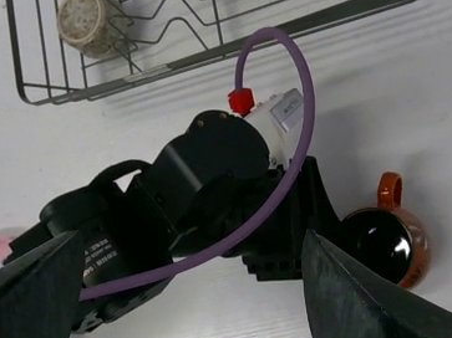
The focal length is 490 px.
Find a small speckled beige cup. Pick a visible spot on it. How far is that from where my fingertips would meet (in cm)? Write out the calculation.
Where the fingertips would meet: pixel (189, 246), depth ≈ 14.9 cm
Small speckled beige cup: pixel (91, 20), depth ≈ 52.5 cm
Ahead = object depth - fingertip depth = 52.5 - 14.9 = 37.6 cm
Right of the fingertips ≈ -11.9 cm
Down from the fingertips ≈ -19.6 cm
Distance = √(ahead² + right² + down²) = √(37.6² + (-11.9)² + (-19.6)²) = 44.0 cm
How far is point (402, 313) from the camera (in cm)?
8.6
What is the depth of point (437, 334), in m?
0.07
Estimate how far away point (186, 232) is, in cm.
31.0
